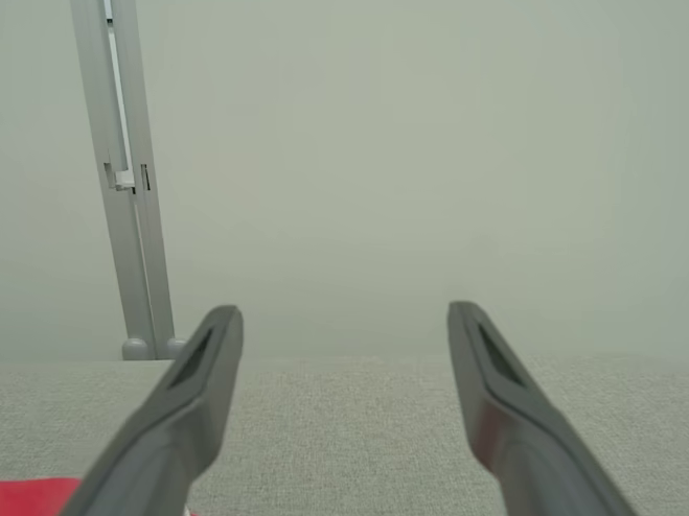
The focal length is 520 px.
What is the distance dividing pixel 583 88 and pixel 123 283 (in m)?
0.70

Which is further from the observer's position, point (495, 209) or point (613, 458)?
point (495, 209)

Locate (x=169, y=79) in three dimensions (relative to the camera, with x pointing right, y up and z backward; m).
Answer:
(-0.227, 0.231, -0.666)

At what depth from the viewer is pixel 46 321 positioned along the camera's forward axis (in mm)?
758

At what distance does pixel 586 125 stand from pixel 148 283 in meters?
0.66

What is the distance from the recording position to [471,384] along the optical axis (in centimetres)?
9.1

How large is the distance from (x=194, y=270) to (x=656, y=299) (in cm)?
70.3

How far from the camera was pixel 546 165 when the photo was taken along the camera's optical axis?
72.9 cm

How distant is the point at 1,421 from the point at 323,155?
1.596 feet

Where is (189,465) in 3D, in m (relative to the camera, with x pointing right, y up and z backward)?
(-0.025, -0.033, -0.079)

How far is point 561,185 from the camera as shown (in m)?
0.74

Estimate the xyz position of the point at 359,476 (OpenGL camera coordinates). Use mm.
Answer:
(9, -138, -318)

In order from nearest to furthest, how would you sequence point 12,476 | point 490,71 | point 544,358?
point 12,476
point 544,358
point 490,71

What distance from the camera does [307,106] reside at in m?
0.69

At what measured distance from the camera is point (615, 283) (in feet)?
2.59

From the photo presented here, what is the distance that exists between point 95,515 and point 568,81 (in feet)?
2.50

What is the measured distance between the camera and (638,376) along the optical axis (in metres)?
0.47

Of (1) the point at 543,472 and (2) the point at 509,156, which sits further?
(2) the point at 509,156

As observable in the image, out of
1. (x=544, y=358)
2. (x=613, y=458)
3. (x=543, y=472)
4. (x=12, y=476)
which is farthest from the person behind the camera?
(x=544, y=358)

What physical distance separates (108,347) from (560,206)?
2.325 ft

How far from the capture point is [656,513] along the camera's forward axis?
301 mm

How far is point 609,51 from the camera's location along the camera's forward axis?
2.251 feet
